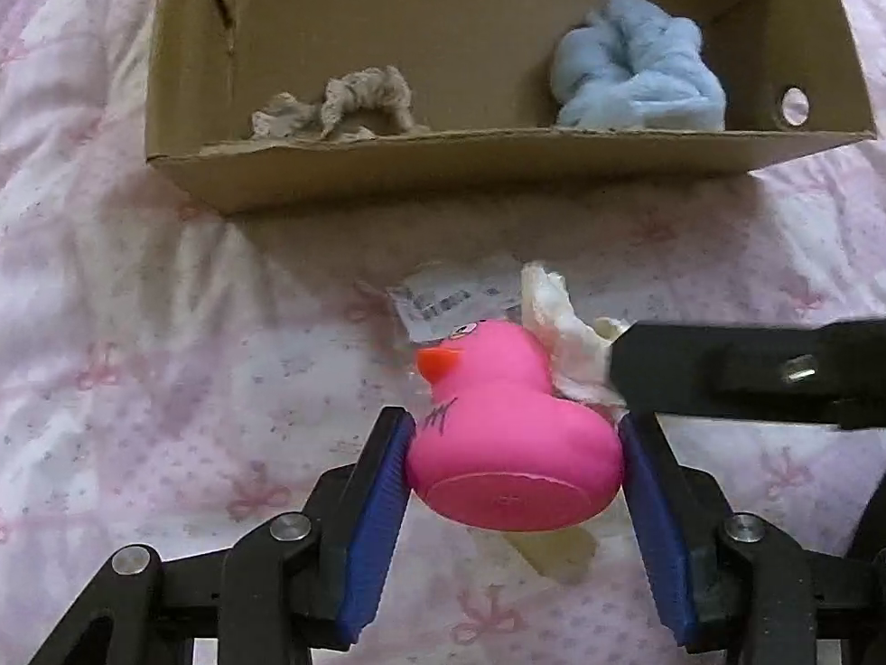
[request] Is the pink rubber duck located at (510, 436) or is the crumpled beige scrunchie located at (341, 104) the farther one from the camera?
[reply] crumpled beige scrunchie
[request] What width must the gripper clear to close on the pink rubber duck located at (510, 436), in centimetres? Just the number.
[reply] 3.7
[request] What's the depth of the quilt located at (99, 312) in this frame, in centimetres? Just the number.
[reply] 17.9
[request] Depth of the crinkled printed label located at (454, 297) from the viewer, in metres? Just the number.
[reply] 0.203
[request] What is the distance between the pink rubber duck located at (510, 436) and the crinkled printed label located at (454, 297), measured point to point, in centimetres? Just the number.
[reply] 11.1
